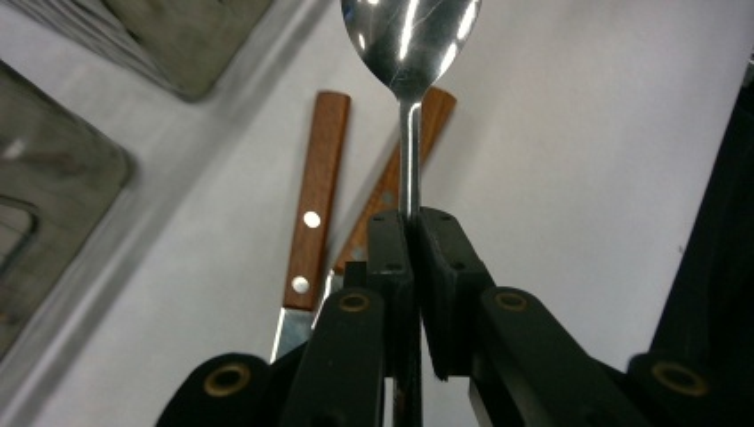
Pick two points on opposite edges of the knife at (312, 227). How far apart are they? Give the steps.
True size ~ 1.3 cm
Opposite edges: (296, 225), (325, 230)
Apparent size = sqrt((325 - 296)**2 + (230 - 225)**2) = 29 px
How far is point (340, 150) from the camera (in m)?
0.174
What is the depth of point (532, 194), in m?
0.186
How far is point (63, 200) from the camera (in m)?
0.138
